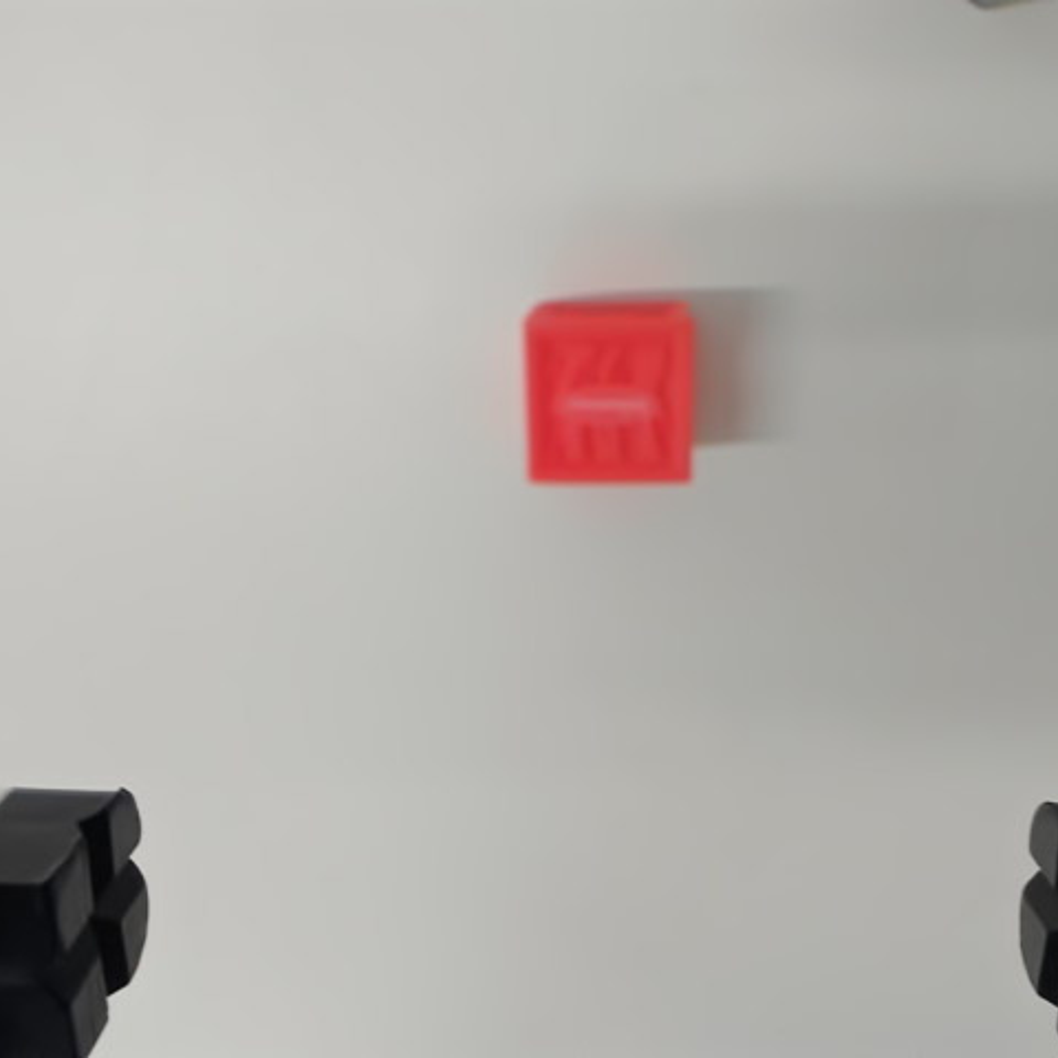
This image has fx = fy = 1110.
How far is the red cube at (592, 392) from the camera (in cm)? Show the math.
Real size: about 5.3 cm
Endpoints: (527, 392), (693, 392)
Size in the image = 693 - 527 = 166 px
Distance = focal length * real size / size in the image = 1110 * 5.3 / 166 = 35.4 cm
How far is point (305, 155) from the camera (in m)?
0.384
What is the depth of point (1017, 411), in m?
0.407
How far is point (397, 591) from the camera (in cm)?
42.9
